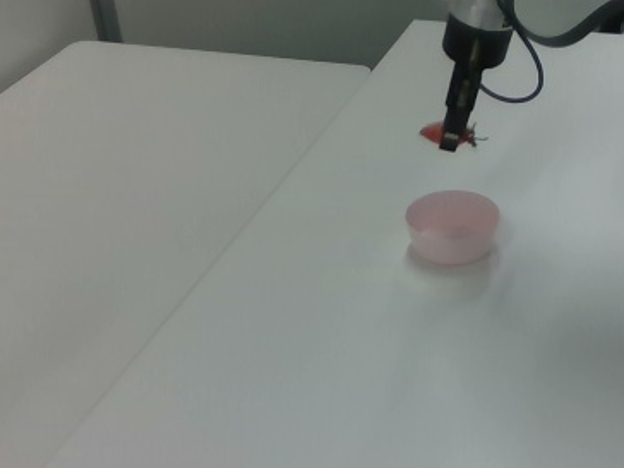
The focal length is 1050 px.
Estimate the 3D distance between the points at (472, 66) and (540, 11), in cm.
19.2
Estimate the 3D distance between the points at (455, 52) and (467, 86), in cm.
4.1
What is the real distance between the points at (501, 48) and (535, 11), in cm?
17.8
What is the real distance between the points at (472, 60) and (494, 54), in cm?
2.5
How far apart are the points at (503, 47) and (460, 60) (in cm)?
4.9
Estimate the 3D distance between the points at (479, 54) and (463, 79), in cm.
3.8
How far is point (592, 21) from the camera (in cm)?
97.9
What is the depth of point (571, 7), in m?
0.969
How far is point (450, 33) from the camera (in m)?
1.162
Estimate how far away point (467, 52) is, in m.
1.157
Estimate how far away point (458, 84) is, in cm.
118.4
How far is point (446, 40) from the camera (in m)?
1.174
